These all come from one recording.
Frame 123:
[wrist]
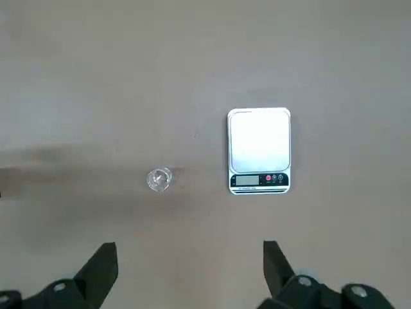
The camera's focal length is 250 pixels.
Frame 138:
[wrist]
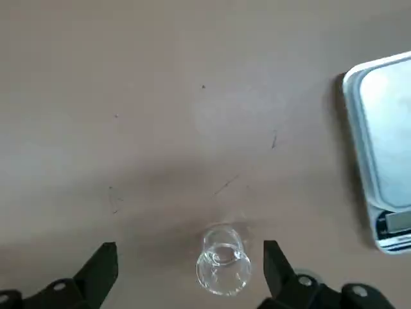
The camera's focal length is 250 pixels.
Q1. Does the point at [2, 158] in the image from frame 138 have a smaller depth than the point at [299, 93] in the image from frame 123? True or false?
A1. true

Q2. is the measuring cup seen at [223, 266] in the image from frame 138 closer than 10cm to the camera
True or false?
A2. false

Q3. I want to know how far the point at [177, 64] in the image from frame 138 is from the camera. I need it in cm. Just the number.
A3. 27.3

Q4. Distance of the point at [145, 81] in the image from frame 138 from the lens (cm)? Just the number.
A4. 27.6

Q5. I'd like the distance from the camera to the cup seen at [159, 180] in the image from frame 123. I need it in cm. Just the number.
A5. 61.7

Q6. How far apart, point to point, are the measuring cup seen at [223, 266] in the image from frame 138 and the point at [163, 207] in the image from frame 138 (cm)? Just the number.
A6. 9.7

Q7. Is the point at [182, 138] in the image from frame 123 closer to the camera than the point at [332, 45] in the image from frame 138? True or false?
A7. false

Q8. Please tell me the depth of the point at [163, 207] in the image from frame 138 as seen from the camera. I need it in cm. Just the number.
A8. 28.5

